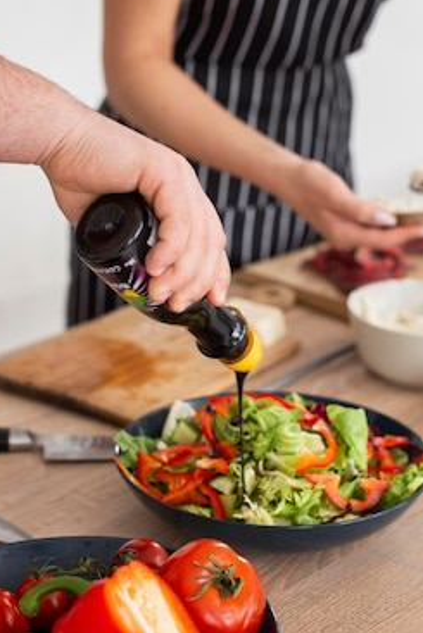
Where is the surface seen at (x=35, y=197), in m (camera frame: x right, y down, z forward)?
(-0.48, -0.32, 3.66)

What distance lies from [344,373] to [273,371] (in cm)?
10

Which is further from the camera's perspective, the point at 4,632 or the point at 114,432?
the point at 114,432

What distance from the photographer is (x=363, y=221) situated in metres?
1.92

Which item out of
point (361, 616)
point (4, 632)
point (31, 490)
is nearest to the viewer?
point (4, 632)

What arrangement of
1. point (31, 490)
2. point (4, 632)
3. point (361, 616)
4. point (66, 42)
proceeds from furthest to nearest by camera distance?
point (66, 42) → point (31, 490) → point (361, 616) → point (4, 632)

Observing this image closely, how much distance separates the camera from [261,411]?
4.59ft

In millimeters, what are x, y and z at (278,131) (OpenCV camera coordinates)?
(121, -332, 2426)

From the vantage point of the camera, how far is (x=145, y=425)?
1.51 m

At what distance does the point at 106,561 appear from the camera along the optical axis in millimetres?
1210

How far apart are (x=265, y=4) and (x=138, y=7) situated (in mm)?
307

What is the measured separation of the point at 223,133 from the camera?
2.01 meters

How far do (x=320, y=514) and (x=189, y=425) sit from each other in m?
0.21

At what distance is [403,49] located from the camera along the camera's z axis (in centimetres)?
466

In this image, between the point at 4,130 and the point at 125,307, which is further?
the point at 125,307

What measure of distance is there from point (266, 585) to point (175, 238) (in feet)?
1.16

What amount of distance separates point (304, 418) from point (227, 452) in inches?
3.7

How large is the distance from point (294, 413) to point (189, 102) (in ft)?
2.48

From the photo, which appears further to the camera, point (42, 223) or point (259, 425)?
point (42, 223)

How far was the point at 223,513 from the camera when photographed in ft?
4.37

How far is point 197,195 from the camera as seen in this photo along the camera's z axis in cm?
126

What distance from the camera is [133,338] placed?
74.1 inches

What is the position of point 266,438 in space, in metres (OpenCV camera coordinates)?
(0.06, 0.12, 1.37)
